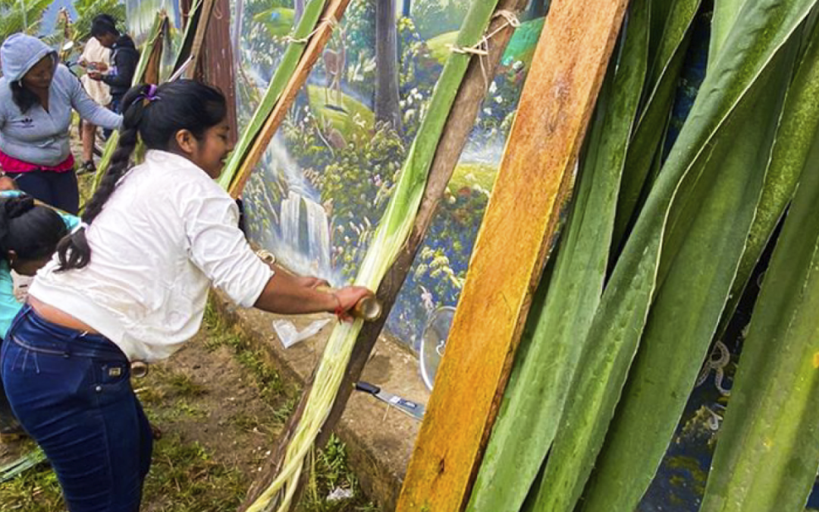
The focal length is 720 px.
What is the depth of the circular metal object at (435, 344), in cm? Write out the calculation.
Endpoints: (449, 306), (426, 388)
Physical span ≈ 37.7 cm
Apparent span = √((449 - 426)² + (388 - 306)²) = 85 px
Depth = focal length × physical span / apparent span = 720 × 37.7 / 85 = 319.3 cm
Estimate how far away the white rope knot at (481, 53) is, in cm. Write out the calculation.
Endpoints: (452, 54), (504, 9)
Physical span ≈ 15.5 cm
Apparent span = √((504 - 452)² + (54 - 9)²) = 69 px
Depth = focal length × physical span / apparent span = 720 × 15.5 / 69 = 161.7 cm
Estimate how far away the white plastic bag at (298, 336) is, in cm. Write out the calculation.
Endpoints: (280, 341), (329, 318)
Physical span ≈ 29.5 cm
Apparent span = √((329 - 280)² + (341 - 318)²) = 54 px
Depth = focal length × physical span / apparent span = 720 × 29.5 / 54 = 393.3 cm
